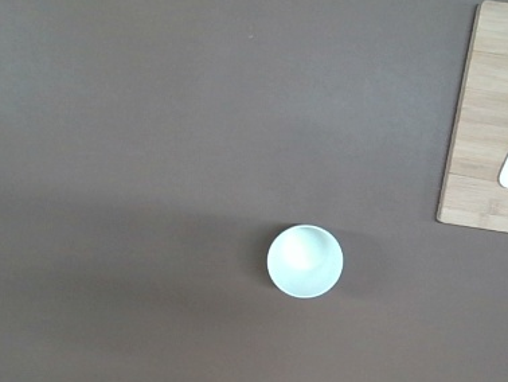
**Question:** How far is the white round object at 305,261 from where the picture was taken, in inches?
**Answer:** 21

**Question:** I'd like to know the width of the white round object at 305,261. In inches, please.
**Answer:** 3

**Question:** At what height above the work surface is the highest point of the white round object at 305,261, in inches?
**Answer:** 3

